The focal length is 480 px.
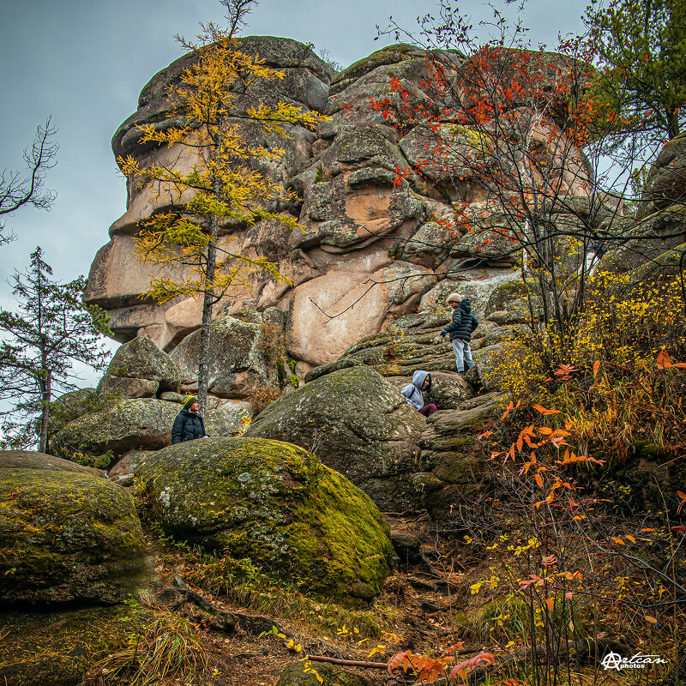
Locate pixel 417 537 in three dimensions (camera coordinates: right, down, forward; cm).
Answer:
(96, 252, 625)

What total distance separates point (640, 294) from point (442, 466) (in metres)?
3.33

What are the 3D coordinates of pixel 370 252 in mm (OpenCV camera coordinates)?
(1158, -3877, 20609)

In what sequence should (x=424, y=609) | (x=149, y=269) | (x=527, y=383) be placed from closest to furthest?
(x=424, y=609) → (x=527, y=383) → (x=149, y=269)

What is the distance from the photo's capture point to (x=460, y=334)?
1115cm

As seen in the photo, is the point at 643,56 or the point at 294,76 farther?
the point at 294,76

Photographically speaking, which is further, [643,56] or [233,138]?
[233,138]

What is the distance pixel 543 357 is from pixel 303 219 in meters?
17.2

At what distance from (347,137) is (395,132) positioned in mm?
2451

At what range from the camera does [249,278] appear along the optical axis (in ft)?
73.9

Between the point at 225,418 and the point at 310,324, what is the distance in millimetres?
5619

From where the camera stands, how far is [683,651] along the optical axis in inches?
107

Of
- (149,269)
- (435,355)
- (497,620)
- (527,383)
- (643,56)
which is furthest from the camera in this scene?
(149,269)

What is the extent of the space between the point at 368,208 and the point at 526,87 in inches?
486

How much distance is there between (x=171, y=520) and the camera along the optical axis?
4.66m

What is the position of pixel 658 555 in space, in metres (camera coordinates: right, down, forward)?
(2.70, 1.82, 4.11)

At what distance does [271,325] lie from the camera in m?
19.9

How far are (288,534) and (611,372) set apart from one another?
161 inches

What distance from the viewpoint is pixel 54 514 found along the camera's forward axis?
3.62 m

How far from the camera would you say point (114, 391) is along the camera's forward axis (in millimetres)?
16797

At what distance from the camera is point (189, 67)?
1042 inches

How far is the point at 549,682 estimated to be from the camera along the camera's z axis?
272 cm
